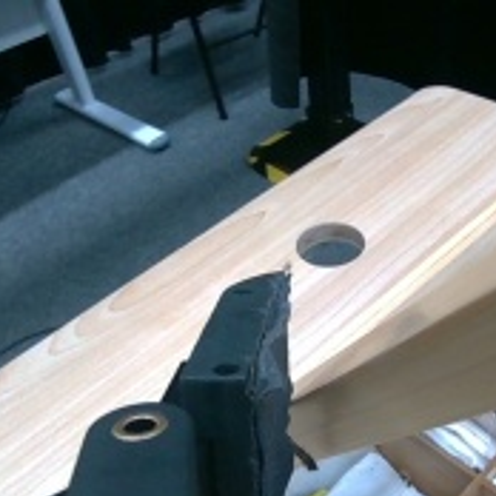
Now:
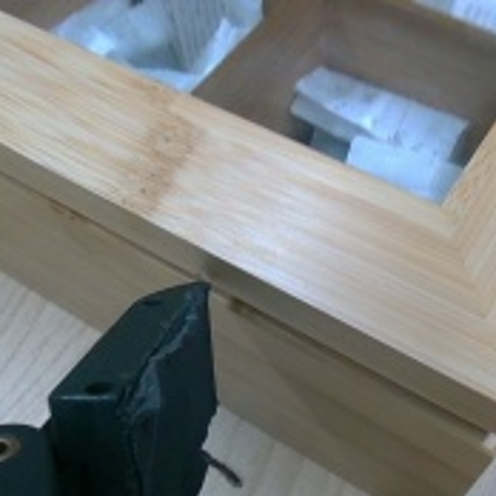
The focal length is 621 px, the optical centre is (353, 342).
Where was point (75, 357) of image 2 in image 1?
out of view
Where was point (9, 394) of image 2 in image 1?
out of view
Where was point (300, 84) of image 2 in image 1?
out of view
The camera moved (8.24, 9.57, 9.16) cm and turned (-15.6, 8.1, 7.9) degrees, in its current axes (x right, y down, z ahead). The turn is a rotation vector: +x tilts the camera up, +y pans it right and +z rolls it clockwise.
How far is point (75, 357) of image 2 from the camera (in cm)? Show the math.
Same point in image 1: out of view, so can't triangulate
Estimated depth ≈ 18.0 cm
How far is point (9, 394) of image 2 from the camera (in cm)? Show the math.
Same point in image 1: out of view, so can't triangulate
Estimated depth ≈ 17.5 cm
